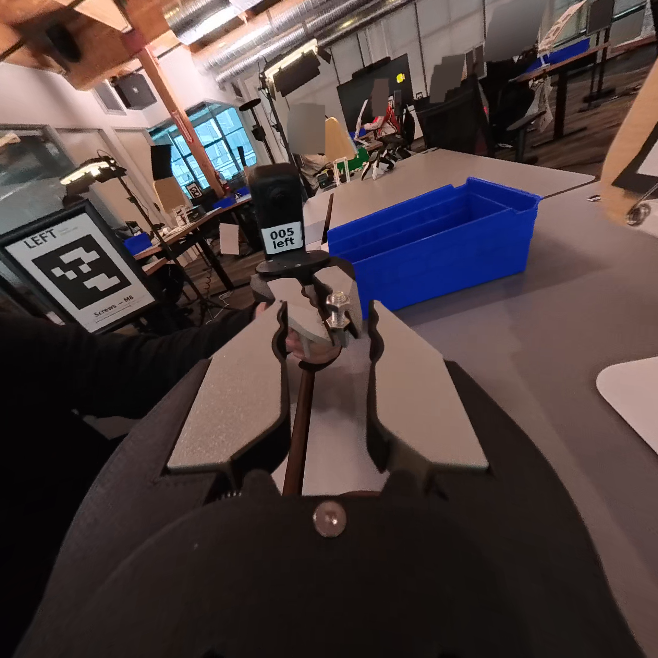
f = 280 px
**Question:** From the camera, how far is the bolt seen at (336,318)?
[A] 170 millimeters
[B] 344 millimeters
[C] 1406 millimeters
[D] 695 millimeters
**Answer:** [A]

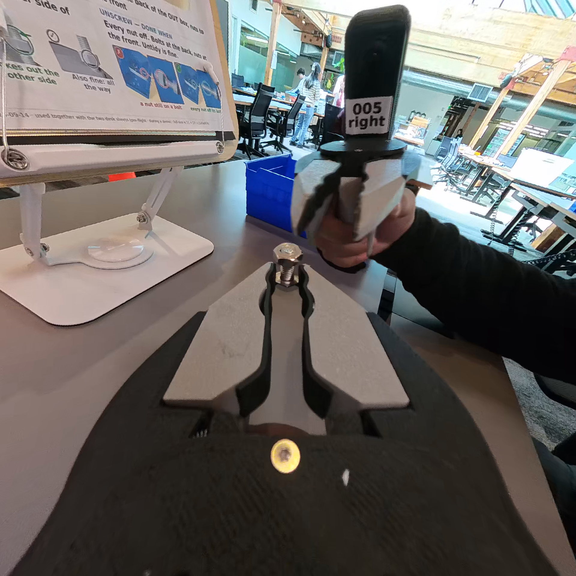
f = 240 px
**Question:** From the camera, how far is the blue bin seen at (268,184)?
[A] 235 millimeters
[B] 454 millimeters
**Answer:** [B]

